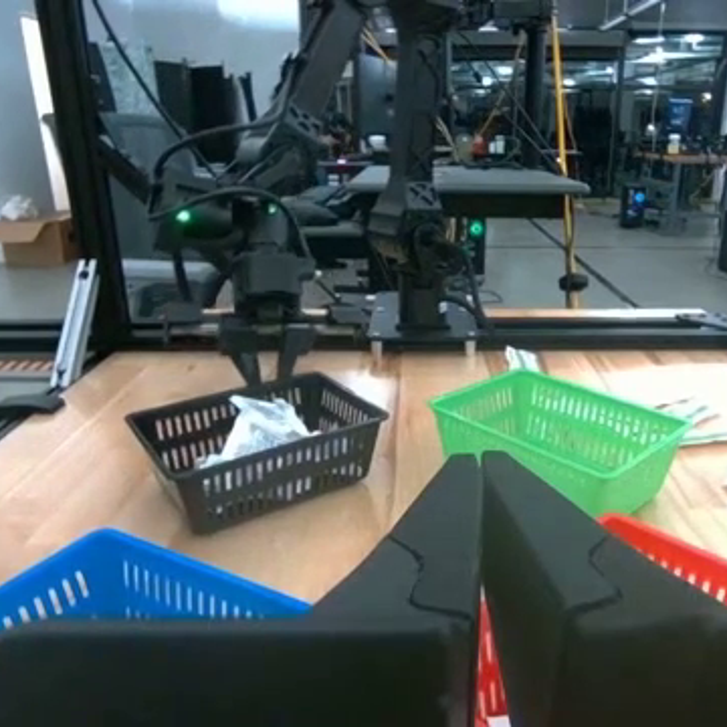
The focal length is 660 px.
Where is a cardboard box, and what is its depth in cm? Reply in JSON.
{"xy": [37, 241], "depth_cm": 400.1}
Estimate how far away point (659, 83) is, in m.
4.001
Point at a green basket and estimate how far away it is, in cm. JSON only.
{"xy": [594, 443], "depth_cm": 50.5}
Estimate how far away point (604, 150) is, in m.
4.197
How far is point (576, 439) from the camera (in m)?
0.517
